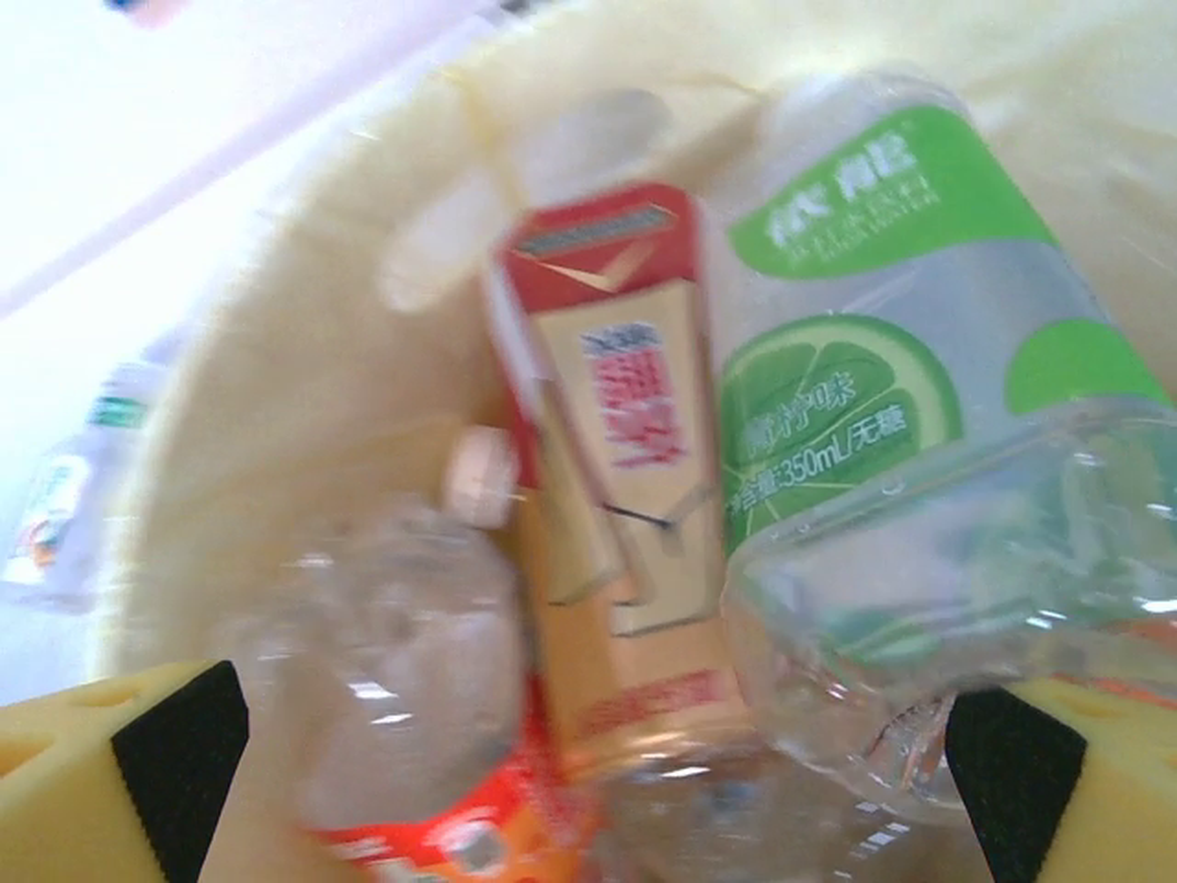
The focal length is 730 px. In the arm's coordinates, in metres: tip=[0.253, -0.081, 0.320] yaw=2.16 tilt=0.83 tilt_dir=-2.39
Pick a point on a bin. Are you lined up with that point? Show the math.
Bin: pixel (328, 381)
Where the gripper would land if lowered straight down: (632, 701)
Gap right in the image ≈ -0.078 m
Gap up in the image ≈ 0.075 m
Image right, in the arm's axes = (cos(yaw), sin(yaw)) = (cos(2.16), sin(2.16)) = (-0.556, 0.831)
Image up, in the arm's axes = (-sin(yaw), cos(yaw)) = (-0.831, -0.556)
Move = gap right * image right + gap up * image up = -0.078 * (-0.556, 0.831) + 0.075 * (-0.831, -0.556) = (-0.019, -0.107) m
Goal = tip + move = (0.253, -0.081) + (-0.019, -0.107) = (0.234, -0.188) m
Length of the move = sqrt((-0.019)^2 + (-0.107)^2) = 0.109 m
Lined up (within 0.02 m)? 0.109 >= 0.02, so no
